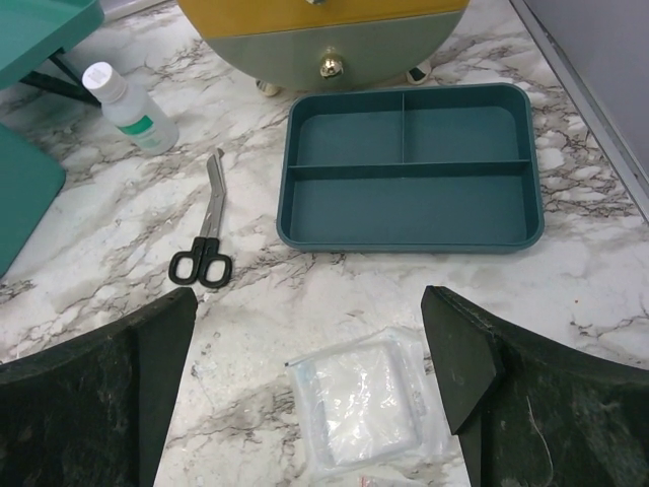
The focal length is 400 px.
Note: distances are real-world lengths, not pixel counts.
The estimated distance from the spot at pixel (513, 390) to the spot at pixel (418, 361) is 24.5 centimeters.
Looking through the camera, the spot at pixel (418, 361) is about 31.5 centimeters away.
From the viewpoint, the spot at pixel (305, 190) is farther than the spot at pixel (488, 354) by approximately 29.0 centimeters.
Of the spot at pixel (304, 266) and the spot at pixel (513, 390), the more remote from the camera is the spot at pixel (304, 266).
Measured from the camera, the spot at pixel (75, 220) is 41.9 centimeters away.
